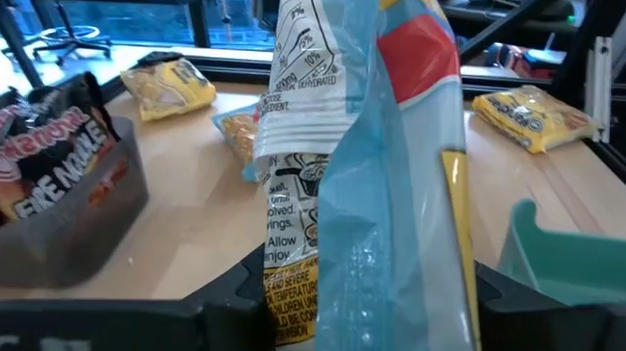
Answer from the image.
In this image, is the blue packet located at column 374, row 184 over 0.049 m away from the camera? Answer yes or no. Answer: yes
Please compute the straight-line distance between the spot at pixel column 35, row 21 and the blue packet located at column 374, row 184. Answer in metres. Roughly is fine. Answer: 4.36 m or so.
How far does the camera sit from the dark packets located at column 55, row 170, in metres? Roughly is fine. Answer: Close to 0.23 m.
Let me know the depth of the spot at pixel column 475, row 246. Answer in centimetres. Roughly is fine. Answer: I'd estimate 30 cm.
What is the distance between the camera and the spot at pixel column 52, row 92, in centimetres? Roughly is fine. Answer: 25 cm from the camera.
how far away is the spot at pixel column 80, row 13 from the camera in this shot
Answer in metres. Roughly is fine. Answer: Somewhere near 3.16 m.
